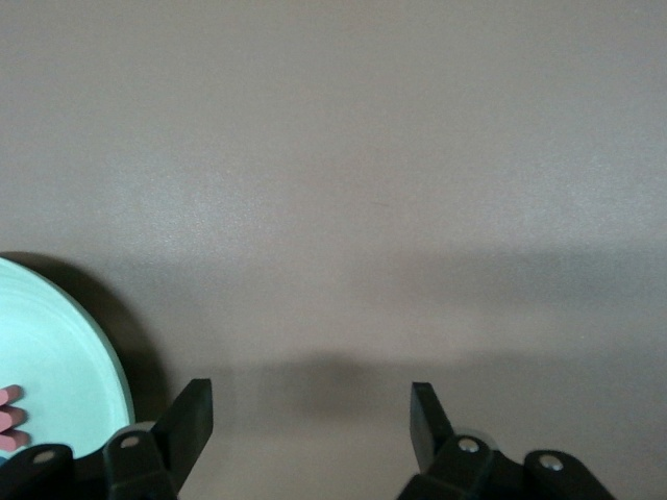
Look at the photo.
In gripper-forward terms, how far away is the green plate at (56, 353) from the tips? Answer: 6.4 cm
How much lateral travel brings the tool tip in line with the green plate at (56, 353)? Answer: 15.0 cm left
